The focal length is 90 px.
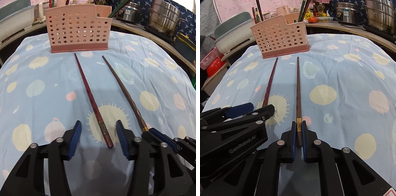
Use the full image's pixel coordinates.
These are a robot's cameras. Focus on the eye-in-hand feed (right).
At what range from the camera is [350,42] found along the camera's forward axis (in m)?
0.28

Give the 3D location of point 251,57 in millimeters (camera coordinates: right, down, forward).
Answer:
(-220, -193, 379)

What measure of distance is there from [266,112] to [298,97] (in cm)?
6.0

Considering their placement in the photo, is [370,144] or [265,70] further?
[265,70]

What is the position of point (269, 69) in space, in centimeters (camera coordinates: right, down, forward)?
(-8.1, -8.1, 25.3)

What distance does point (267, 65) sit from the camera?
27.6 centimetres

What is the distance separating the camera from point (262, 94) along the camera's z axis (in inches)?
7.43

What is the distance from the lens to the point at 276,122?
0.14 m

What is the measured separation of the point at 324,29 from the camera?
1.994 ft

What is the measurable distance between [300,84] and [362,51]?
0.24 m

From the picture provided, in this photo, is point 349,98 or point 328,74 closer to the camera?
point 349,98

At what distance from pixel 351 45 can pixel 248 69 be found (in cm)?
39.0

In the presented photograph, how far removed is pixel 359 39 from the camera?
290 millimetres

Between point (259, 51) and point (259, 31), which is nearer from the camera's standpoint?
point (259, 31)

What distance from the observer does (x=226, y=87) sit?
0.858ft

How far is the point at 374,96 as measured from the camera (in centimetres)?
12.5

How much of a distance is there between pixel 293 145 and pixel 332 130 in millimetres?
64
